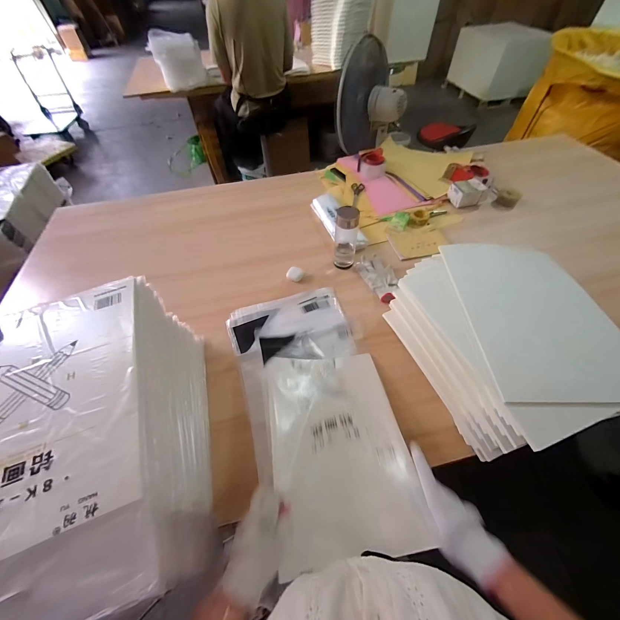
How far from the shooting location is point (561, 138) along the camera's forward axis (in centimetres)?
134.7

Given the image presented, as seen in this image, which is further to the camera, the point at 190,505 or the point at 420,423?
the point at 420,423

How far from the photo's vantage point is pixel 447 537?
376 mm

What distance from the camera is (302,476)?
46.0cm

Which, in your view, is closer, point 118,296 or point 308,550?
point 308,550

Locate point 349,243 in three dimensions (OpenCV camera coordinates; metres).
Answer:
(0.119, -0.200, 0.805)

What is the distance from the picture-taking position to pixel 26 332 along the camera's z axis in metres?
0.434

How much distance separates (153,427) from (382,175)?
1.131 meters

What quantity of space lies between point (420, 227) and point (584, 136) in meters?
1.703

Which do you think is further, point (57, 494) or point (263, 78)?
point (263, 78)

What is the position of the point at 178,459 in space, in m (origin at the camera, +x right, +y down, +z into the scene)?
(-0.211, 0.239, 0.428)

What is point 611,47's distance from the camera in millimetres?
1621

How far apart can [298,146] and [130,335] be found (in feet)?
8.483

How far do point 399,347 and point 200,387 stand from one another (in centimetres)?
48.4

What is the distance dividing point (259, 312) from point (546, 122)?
2.314 metres

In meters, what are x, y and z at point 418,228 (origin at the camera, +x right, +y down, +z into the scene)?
(0.388, -0.292, 0.951)

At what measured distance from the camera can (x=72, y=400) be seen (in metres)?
0.375

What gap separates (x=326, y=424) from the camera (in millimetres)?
521

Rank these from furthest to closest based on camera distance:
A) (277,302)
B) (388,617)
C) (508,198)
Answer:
(508,198), (277,302), (388,617)

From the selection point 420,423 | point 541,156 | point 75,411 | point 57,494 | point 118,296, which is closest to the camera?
point 57,494

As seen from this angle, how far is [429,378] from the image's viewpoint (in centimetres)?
60.8

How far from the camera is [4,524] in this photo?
29.2 cm

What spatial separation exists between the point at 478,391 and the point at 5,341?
789mm
